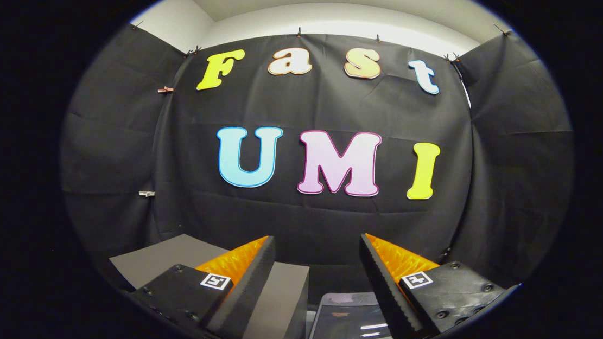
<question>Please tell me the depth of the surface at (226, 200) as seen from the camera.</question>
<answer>82.2 cm</answer>
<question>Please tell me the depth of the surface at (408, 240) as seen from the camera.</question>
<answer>72.5 cm</answer>
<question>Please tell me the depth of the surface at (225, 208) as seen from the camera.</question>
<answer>82.5 cm</answer>
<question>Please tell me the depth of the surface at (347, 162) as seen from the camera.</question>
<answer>75.6 cm</answer>
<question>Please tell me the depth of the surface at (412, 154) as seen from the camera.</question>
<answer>71.5 cm</answer>
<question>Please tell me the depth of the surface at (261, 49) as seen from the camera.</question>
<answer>77.6 cm</answer>
